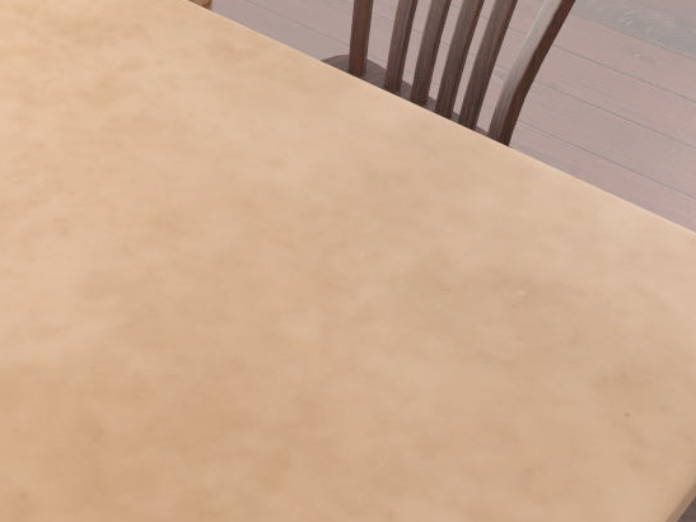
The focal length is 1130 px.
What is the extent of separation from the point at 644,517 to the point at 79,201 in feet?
1.46

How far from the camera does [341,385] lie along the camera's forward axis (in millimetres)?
700

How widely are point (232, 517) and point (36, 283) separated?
0.24 meters

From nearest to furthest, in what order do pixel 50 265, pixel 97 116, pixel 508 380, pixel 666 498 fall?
pixel 666 498 → pixel 508 380 → pixel 50 265 → pixel 97 116

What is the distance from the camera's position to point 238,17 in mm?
3457

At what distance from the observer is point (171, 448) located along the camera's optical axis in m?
0.65

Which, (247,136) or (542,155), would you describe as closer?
(247,136)

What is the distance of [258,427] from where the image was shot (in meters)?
0.67

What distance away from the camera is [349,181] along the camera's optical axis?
0.85m

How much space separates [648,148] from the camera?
304cm

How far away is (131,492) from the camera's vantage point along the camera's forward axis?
0.63m

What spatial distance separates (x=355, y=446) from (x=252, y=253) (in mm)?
182

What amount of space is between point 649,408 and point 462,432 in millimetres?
117

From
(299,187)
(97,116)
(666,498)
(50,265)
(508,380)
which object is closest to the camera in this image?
(666,498)

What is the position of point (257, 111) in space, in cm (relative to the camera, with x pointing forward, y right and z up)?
(91, -7, 12)

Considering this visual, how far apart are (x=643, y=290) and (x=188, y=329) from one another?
0.30 meters

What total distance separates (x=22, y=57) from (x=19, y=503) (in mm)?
469

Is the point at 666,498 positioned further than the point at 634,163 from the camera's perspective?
No

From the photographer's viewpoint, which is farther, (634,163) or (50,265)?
(634,163)

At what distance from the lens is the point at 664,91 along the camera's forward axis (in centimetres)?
324

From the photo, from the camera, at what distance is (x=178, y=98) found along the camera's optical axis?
921mm

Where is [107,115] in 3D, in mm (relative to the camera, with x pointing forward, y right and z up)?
(901, -193, 117)

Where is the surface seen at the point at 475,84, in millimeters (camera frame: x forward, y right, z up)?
(1546, 168, 235)
